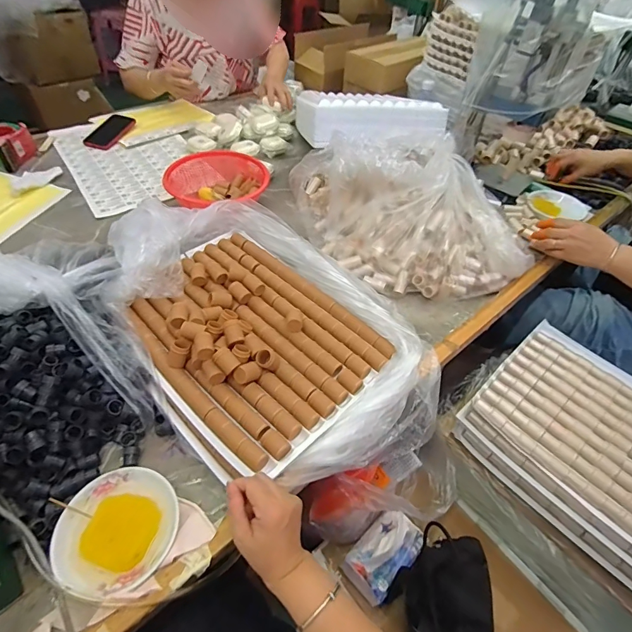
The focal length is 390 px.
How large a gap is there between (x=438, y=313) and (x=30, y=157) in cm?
113.2

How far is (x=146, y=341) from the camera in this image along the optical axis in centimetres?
59.8

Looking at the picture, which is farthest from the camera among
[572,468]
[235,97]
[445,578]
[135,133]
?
[235,97]

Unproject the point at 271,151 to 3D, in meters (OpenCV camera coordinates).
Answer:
(-0.128, -0.471, 1.130)

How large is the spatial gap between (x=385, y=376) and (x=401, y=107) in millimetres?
662

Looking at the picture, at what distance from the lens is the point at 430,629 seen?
656mm

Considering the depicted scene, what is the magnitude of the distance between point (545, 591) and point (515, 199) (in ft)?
2.840

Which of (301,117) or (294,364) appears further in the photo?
(301,117)

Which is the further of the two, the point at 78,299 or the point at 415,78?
the point at 415,78

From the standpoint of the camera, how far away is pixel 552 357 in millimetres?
786

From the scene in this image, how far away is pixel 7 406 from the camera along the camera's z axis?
0.497m

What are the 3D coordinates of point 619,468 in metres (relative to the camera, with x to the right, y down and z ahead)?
(0.496, 0.249, 0.642)

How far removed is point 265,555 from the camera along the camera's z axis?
0.418 metres

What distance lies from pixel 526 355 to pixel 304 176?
597 millimetres

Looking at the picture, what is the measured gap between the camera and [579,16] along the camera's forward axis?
0.764 m

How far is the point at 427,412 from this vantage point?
0.587 m

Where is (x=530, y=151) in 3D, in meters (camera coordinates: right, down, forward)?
(0.611, -0.467, 1.120)

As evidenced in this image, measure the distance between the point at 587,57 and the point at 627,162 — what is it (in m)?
0.478

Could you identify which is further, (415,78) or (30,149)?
(415,78)

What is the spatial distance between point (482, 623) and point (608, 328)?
2.070 feet

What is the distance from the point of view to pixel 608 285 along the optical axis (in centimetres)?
94.1

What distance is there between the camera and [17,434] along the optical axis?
482 millimetres

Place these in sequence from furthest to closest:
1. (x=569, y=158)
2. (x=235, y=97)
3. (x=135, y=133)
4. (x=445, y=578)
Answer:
(x=235, y=97)
(x=135, y=133)
(x=569, y=158)
(x=445, y=578)
